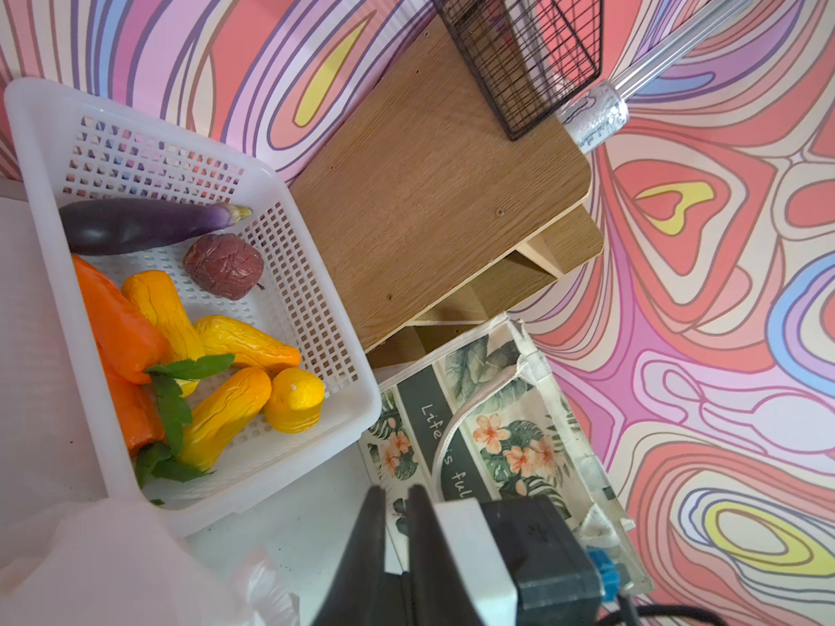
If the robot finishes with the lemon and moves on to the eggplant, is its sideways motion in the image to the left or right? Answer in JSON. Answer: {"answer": "left"}
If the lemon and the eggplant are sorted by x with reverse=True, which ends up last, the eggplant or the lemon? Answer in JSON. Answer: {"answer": "the eggplant"}
